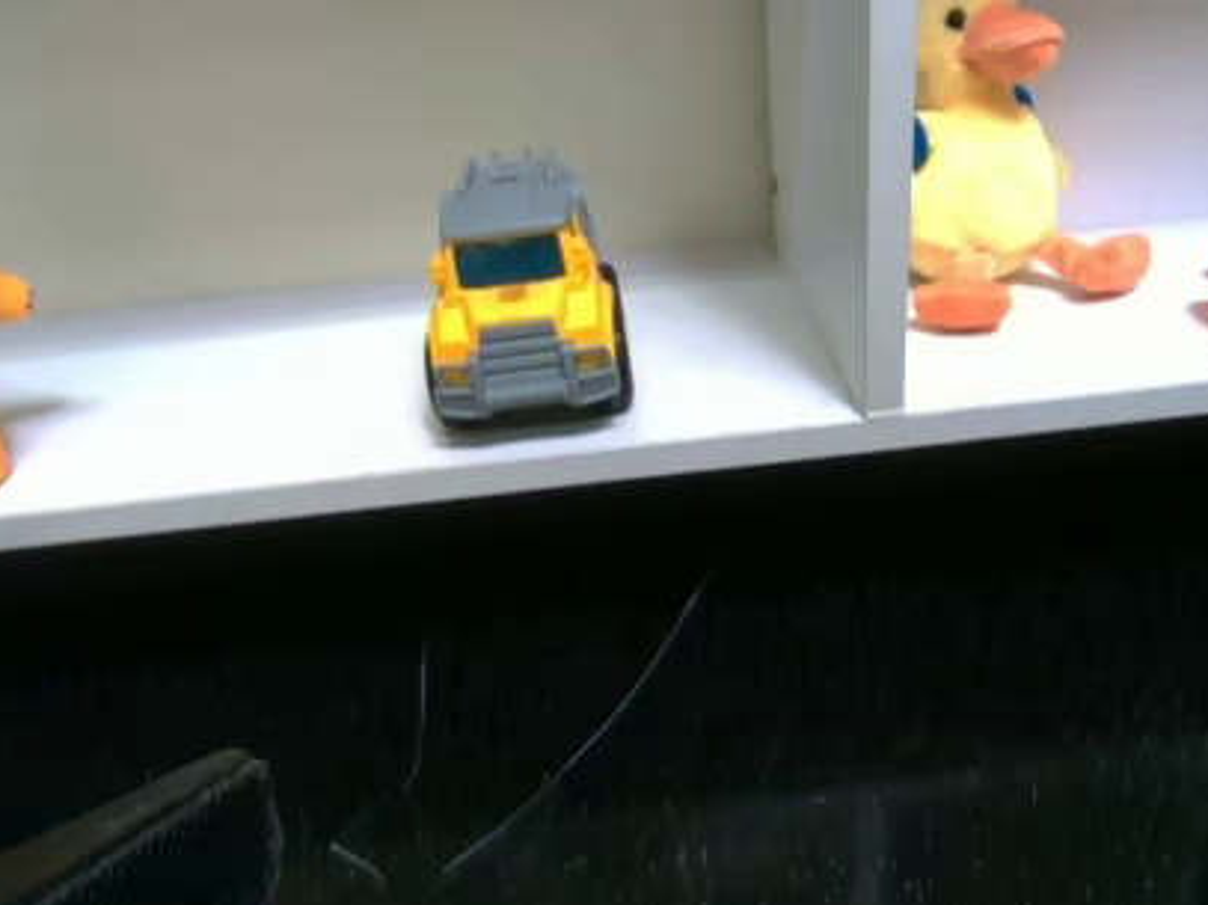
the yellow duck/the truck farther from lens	yellow duck
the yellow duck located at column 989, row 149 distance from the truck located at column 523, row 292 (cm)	17.7
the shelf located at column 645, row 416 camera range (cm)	31.0
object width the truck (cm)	5.4
